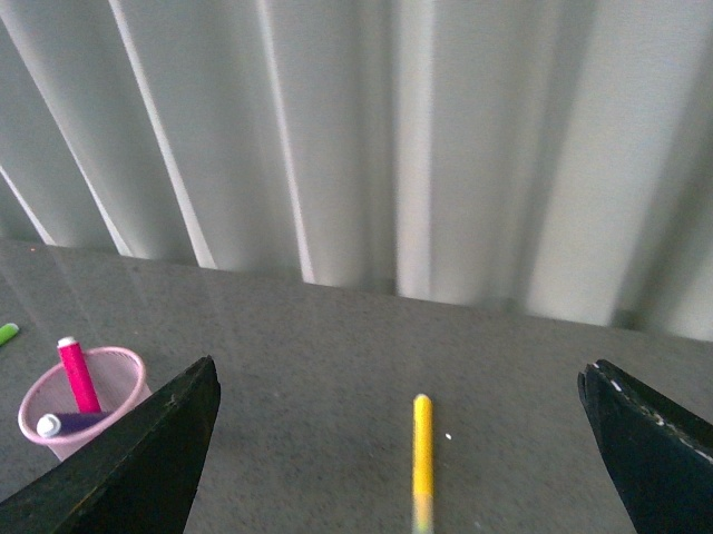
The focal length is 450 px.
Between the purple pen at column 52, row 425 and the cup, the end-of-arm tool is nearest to the purple pen.
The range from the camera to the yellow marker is 42.0 cm.
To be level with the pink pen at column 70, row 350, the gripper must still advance 20.1 cm.
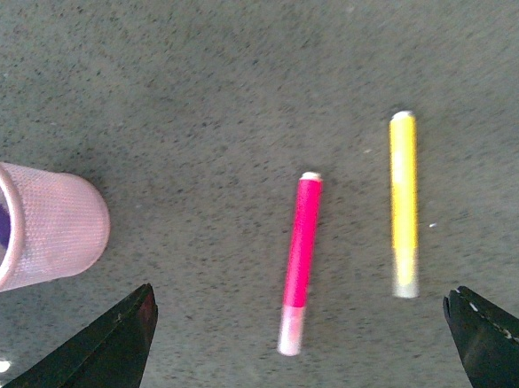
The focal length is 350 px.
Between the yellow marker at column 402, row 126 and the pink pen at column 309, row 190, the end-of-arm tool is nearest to the pink pen.
